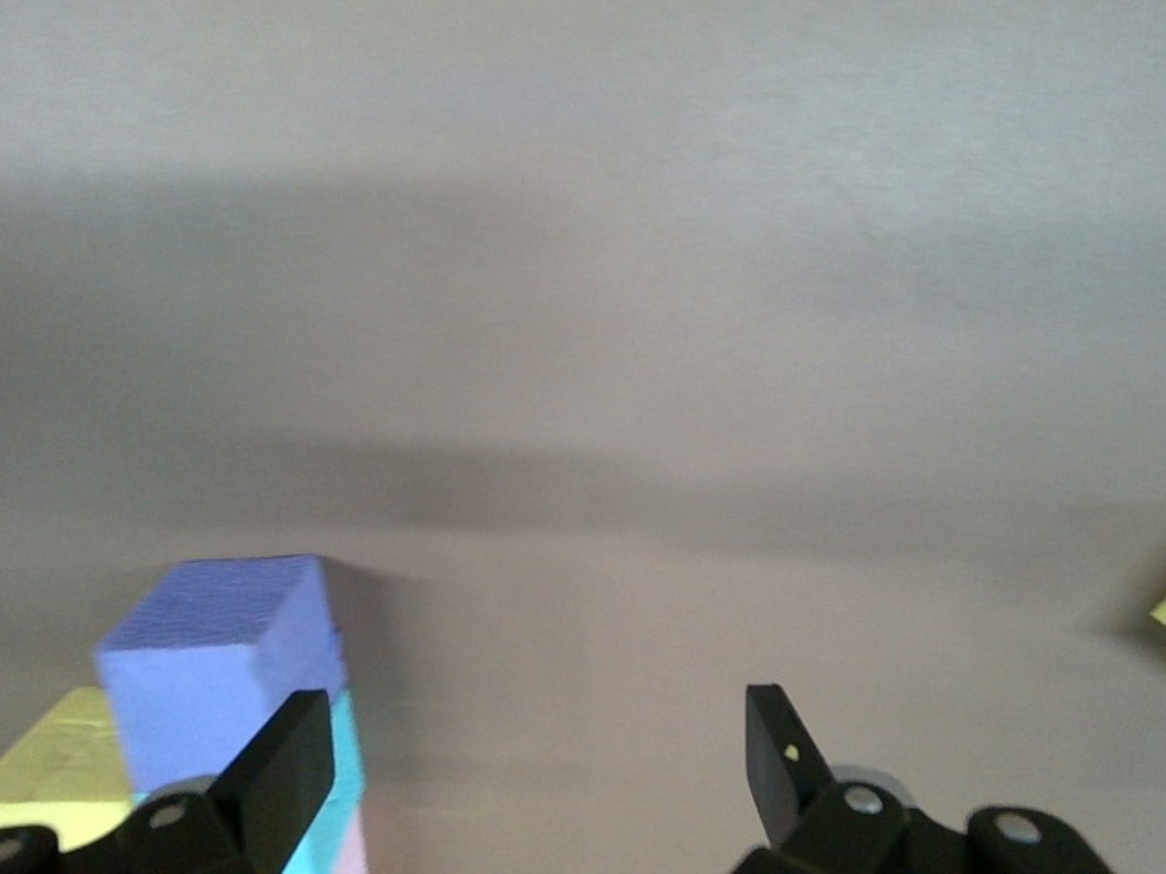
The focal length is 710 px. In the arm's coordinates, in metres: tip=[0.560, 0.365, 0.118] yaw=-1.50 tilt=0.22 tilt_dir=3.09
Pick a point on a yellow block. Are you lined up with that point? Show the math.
Yellow block: pixel (62, 774)
Spot straight below the gripper: (564, 490)
Error right in the picture: about -0.191 m
Error up in the picture: about -0.097 m
Picture right, in the arm's axes = (cos(yaw), sin(yaw)) = (cos(-1.50), sin(-1.50)) = (0.071, -0.997)
Picture up, in the arm's axes = (-sin(yaw), cos(yaw)) = (0.997, 0.071)
Move = error right * picture right + error up * picture up = -0.191 * (0.071, -0.997) + (-0.097) * (0.997, 0.071) = (-0.110, 0.184) m
Target = tip + move = (0.560, 0.365) + (-0.110, 0.184) = (0.450, 0.549) m
Distance to move = sqrt((-0.110)^2 + 0.184^2) = 0.214 m
Lined up (within 0.02 m)? 0.214 >= 0.02, so no
